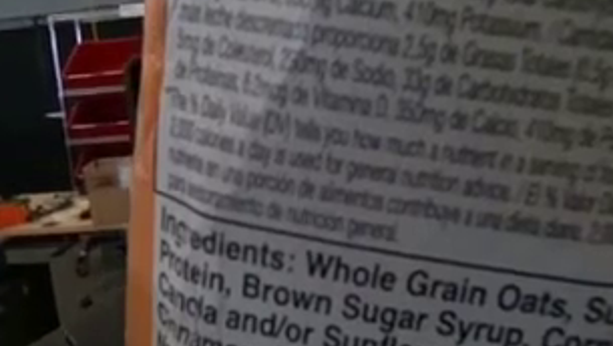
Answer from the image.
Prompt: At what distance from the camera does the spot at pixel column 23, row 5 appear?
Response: 4.69 meters

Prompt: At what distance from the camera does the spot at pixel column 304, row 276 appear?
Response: 0.06 meters

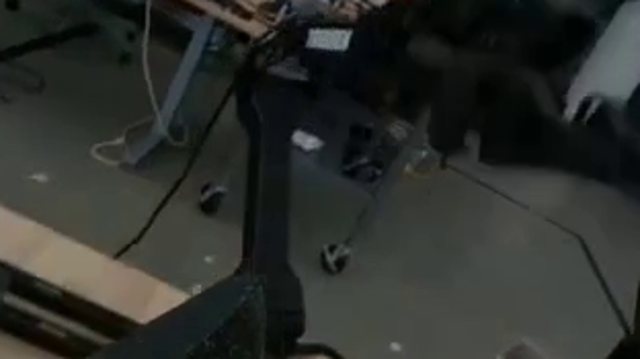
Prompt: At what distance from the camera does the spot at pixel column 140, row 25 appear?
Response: 4.27 meters

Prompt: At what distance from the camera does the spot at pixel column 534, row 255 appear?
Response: 4.25 meters

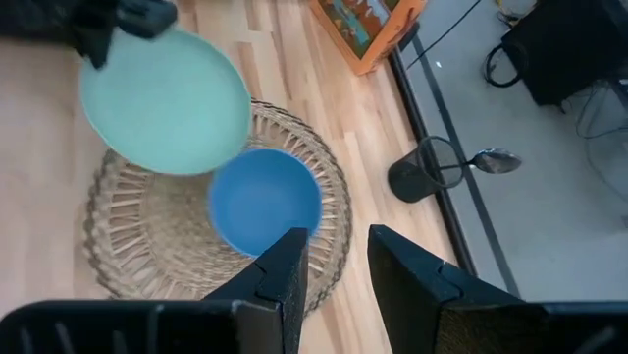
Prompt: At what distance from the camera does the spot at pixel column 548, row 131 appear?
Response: 2.22 meters

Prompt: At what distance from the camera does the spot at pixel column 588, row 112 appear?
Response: 2.40 meters

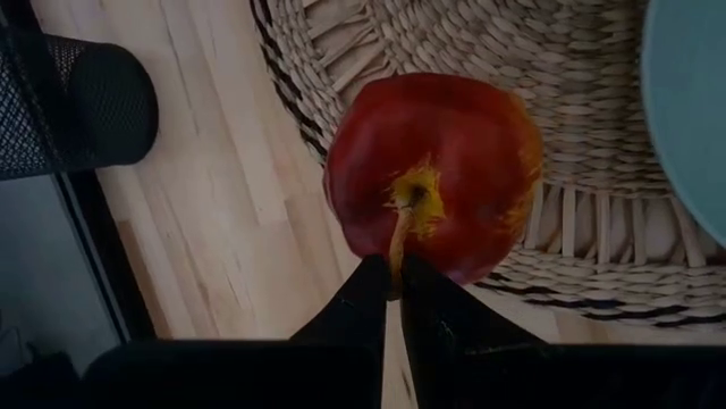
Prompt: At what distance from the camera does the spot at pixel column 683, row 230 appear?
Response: 0.16 meters

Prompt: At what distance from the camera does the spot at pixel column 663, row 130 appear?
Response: 0.13 meters

